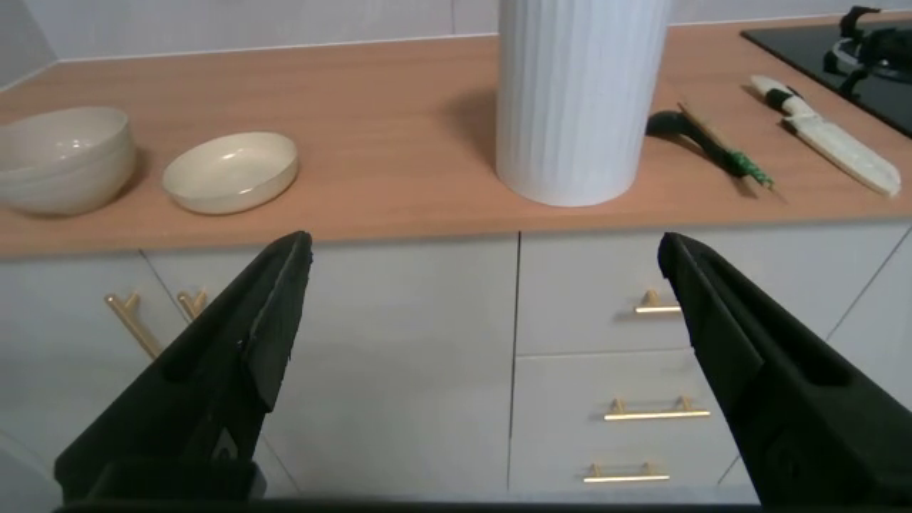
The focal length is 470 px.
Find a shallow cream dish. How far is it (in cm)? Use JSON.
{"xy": [232, 170], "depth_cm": 49.8}
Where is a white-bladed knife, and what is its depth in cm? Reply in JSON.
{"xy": [824, 131], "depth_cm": 48.9}
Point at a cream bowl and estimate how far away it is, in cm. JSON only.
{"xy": [60, 161], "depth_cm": 41.3}
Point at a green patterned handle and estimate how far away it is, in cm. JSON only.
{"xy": [745, 164], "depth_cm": 43.7}
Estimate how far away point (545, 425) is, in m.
0.697
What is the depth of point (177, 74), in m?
0.714
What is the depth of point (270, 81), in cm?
67.4
